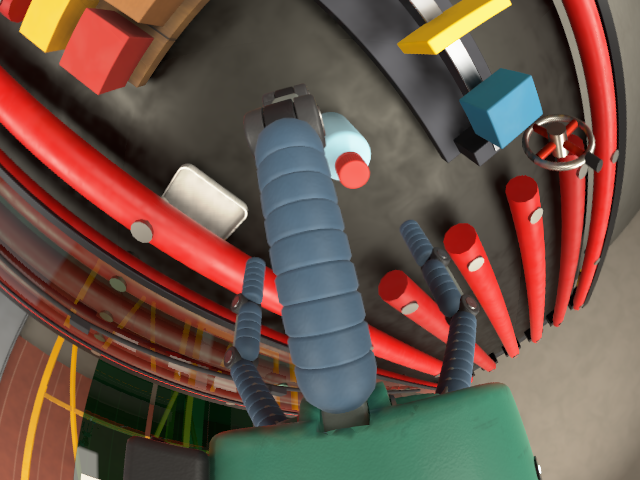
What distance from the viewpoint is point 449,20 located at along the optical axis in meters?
0.141

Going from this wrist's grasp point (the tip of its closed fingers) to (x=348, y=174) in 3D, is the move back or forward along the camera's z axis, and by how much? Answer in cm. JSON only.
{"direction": "forward", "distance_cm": 4.2}

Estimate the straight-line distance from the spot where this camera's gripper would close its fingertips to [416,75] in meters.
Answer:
0.234

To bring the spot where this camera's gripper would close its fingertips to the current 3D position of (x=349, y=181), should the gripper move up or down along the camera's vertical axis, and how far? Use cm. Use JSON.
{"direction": "up", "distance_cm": 2.9}

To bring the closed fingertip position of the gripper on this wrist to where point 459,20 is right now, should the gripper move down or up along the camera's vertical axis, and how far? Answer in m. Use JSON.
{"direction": "up", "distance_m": 0.153}

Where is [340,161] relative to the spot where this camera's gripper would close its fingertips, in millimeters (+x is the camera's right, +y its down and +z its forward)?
(17, -47, 46)

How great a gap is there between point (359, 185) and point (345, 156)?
0.029m

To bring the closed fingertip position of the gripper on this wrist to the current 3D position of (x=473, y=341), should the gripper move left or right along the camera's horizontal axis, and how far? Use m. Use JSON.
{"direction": "right", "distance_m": 0.077}

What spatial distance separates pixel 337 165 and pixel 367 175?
0.093 ft

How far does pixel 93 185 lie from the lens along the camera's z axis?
0.240 metres

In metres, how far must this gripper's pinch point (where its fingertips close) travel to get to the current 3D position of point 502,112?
0.199

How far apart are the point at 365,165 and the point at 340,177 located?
0.024 m

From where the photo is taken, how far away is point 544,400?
86.03 inches

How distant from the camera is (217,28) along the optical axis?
224 mm

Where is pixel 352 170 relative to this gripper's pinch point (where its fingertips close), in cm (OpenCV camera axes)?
(2.7, -3.8, 4.0)

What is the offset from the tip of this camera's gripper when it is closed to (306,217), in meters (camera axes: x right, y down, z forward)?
(-0.003, 0.018, -0.130)

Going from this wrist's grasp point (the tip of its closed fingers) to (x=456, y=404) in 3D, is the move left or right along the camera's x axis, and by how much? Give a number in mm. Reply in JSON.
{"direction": "right", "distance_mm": 25}

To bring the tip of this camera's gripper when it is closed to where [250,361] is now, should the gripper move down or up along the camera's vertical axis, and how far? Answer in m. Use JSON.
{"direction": "down", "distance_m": 0.095}

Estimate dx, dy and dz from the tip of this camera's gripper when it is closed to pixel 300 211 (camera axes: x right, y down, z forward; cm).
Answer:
(-0.4, 1.7, -12.9)

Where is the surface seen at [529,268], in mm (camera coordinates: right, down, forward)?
(520, 71, 487)
